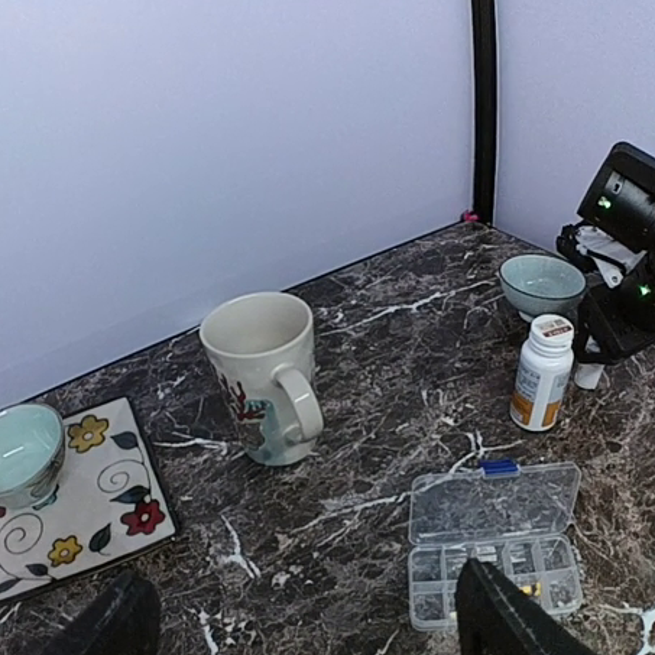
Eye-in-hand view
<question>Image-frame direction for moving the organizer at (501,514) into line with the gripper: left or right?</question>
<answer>Left</answer>
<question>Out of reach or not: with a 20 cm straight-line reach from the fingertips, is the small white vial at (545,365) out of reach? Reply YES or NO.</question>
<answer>YES</answer>
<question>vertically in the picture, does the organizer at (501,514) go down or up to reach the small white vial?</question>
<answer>Up</answer>
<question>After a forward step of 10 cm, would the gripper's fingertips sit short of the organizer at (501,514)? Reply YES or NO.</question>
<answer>YES</answer>
